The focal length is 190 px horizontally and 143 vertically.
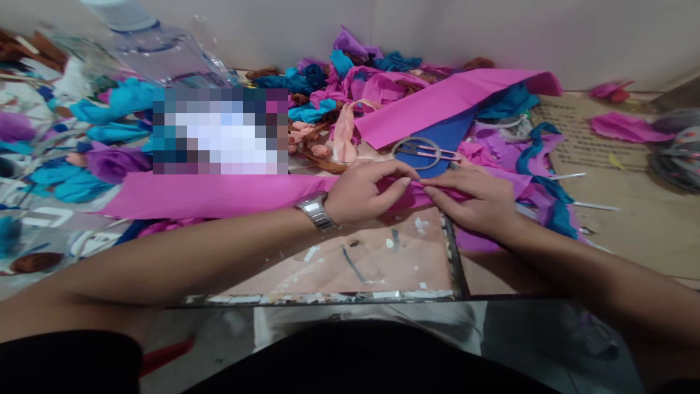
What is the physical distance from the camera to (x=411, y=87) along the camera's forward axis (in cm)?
34.1

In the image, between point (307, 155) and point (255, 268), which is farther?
point (307, 155)

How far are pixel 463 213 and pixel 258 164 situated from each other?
11.00 inches

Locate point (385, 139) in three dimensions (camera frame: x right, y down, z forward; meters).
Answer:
(0.064, -0.134, 0.334)

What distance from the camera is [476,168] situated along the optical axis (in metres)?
0.259

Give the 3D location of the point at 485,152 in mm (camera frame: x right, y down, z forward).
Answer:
(249, -108, 326)

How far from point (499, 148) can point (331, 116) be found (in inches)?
12.99

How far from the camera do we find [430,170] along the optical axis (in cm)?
32.1

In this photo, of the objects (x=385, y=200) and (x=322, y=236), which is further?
(x=322, y=236)

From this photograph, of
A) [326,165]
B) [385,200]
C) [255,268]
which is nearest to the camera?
[385,200]

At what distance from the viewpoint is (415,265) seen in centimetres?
26.7

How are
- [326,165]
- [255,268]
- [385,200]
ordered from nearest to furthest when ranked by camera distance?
1. [385,200]
2. [255,268]
3. [326,165]

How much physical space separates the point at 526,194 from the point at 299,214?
1.133ft

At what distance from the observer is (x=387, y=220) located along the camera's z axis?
298mm

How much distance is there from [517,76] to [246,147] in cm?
47.8

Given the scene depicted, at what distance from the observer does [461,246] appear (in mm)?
274

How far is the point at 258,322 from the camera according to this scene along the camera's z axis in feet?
1.488

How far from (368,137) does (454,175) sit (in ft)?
0.597

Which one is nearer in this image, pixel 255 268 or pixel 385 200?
pixel 385 200

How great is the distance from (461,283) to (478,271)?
3.4cm

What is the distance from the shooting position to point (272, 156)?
285mm

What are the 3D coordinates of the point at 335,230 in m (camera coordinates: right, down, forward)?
(-0.020, 0.065, 0.294)

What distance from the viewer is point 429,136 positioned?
1.102 ft
